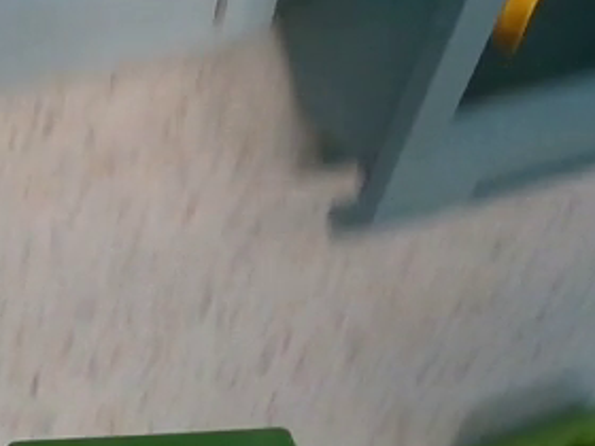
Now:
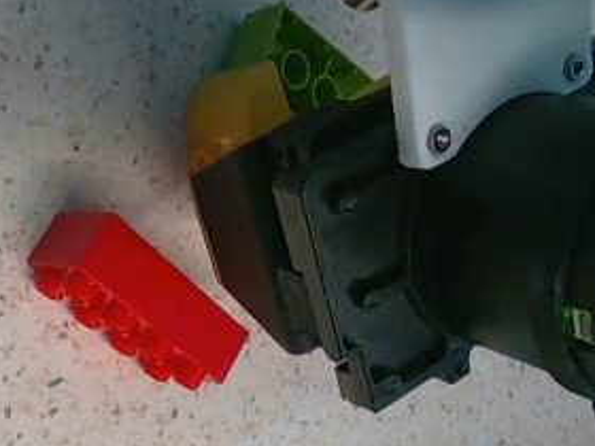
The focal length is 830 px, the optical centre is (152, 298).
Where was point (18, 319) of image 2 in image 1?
out of view
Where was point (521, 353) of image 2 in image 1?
moved
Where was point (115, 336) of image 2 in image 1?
out of view
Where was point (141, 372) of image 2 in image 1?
out of view
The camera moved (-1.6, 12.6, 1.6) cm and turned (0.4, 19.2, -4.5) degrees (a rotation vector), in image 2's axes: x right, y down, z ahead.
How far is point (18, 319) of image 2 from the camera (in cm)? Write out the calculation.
Match in image 1: out of view, so can't triangulate
Depth ≈ 24.8 cm
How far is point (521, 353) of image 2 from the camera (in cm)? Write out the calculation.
Match in image 1: it moved, so can't triangulate
Depth ≈ 16.7 cm
